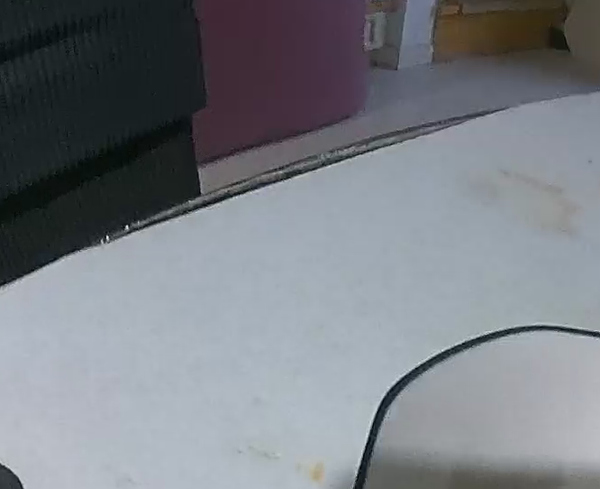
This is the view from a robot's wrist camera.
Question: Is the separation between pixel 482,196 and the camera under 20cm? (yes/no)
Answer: No

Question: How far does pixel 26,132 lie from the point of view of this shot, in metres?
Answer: 0.590m

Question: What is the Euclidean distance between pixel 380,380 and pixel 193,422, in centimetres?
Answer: 6.5cm

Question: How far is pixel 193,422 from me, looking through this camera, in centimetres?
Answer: 21.1cm

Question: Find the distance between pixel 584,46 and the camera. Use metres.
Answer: 2.589m

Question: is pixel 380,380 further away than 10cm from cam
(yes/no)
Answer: Yes

